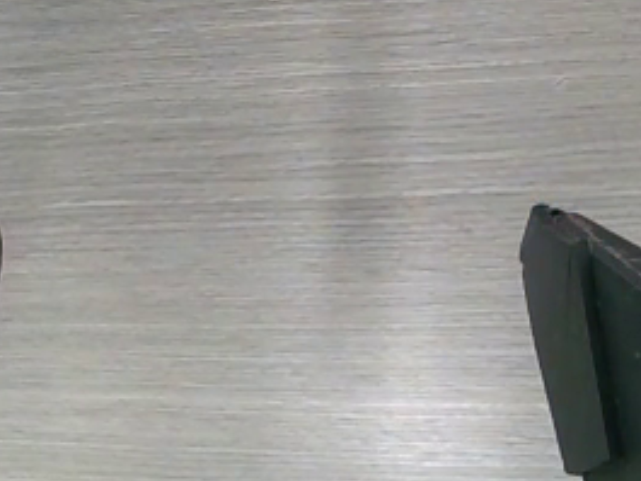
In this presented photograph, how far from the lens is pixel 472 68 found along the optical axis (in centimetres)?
38.9

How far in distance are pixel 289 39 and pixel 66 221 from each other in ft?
0.417

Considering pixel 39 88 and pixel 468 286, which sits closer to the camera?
pixel 468 286

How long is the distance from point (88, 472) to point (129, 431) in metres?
0.026

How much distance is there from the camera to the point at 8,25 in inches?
16.69

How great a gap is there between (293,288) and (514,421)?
10.1 cm

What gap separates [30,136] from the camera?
421mm

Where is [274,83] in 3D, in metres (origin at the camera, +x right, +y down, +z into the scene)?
(-0.020, -0.068, 0.403)

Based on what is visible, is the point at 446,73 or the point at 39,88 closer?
the point at 446,73

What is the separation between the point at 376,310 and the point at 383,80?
0.095 m

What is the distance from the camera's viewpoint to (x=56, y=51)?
1.378 ft

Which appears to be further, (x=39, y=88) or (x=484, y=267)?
(x=39, y=88)

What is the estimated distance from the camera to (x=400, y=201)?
39.3cm

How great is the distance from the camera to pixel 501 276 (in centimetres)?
38.6

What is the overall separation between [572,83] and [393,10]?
0.260 feet

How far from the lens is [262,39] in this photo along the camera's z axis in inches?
15.89

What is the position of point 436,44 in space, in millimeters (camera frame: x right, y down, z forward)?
(48, -82, 391)

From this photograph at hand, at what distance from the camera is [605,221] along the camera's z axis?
1.245 feet

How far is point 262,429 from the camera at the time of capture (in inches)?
15.84

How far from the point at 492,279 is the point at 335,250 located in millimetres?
64

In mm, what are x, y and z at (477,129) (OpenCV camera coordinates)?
(64, -46, 388)
